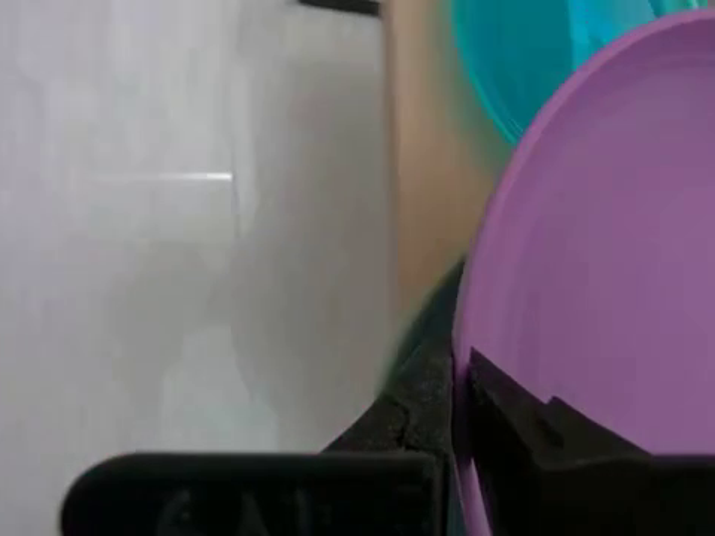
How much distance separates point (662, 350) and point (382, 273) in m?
0.233

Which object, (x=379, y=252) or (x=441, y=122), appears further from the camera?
(x=379, y=252)

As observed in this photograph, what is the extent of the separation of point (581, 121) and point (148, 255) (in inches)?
10.14

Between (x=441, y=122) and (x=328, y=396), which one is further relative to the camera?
(x=328, y=396)

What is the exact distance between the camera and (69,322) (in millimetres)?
286

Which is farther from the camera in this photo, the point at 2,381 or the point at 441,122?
the point at 2,381

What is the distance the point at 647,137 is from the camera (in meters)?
0.125

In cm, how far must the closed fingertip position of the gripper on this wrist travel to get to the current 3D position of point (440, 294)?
9.4

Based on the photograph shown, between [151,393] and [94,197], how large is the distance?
0.392 ft

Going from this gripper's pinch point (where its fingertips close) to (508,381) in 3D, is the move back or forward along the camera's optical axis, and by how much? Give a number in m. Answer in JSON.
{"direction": "back", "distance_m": 0.028}

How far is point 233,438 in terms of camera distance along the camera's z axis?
0.318m

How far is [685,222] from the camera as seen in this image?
5.16 inches

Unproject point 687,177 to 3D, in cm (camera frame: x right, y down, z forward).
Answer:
(9.4, -2.6, 13.0)

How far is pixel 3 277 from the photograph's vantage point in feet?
0.905

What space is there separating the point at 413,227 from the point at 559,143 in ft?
0.283

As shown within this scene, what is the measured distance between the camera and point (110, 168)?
0.292m

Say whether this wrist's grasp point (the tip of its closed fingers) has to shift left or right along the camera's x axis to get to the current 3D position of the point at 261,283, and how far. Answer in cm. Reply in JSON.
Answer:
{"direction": "left", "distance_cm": 8.2}

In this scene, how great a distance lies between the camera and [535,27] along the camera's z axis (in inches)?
8.29

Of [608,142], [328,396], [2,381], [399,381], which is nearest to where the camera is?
[399,381]

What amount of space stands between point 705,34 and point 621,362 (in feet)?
0.294

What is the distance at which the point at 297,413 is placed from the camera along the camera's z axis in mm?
332

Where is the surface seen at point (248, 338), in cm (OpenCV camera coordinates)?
(-7.0, 4.6, 32.0)

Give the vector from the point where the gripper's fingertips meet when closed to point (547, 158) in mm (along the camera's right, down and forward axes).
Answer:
(27, -46, 9)

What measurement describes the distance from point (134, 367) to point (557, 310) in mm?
258

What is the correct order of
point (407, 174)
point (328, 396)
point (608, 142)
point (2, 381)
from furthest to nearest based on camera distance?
1. point (328, 396)
2. point (2, 381)
3. point (407, 174)
4. point (608, 142)

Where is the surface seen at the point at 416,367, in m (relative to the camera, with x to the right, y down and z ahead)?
(0.011, 0.018, 0.088)

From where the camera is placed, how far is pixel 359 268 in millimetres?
346
